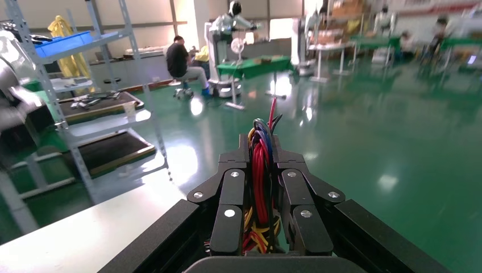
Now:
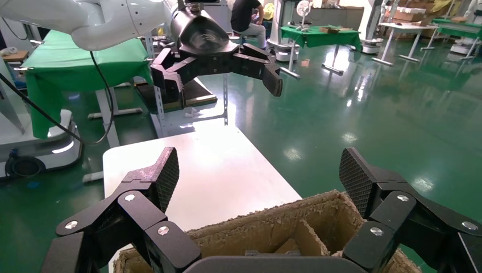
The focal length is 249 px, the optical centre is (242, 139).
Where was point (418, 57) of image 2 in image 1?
[348, 70]
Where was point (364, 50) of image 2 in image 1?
[301, 73]
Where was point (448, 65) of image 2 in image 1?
[375, 72]
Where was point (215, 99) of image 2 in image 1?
[153, 150]
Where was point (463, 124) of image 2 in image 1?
[402, 121]
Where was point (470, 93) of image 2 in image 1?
[399, 93]
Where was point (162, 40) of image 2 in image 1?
[83, 99]
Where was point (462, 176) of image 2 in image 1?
[415, 170]
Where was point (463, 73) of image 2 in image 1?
[388, 77]
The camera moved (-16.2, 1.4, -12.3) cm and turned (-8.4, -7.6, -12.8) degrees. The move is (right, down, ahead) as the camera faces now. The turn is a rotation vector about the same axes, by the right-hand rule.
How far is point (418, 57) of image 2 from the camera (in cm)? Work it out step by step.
Match in image 1: (348, 70)
Lens distortion: small
Corrected for the turn = (348, 70) rotated by (8.4, 7.6, 12.8) degrees = (415, 55)
Parallax in x = 415 − 418 = -3 px, too small to triangulate
Depth by eye ≈ 521.3 cm
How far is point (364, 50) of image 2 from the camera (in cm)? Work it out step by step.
Match in image 1: (301, 73)
Lens distortion: small
Corrected for the turn = (301, 73) rotated by (8.4, 7.6, 12.8) degrees = (360, 49)
Parallax in x = 360 − 364 = -4 px, too small to triangulate
Depth by eye ≈ 535.6 cm
